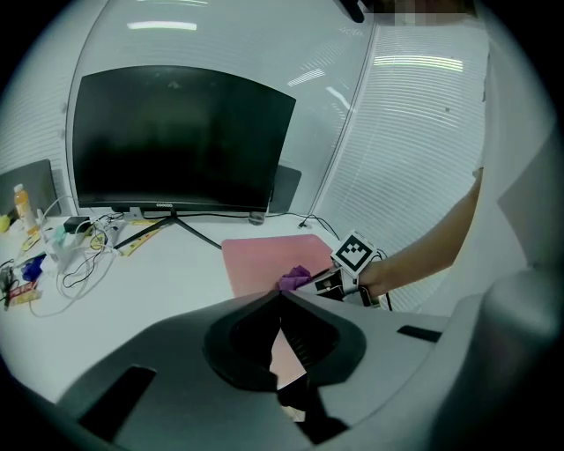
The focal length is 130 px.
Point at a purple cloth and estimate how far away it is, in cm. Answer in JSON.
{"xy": [298, 277], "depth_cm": 30.2}
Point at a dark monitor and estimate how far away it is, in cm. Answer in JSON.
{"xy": [187, 134], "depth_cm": 23.9}
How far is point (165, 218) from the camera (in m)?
0.381
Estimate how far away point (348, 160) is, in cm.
67.7
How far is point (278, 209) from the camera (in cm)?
69.1
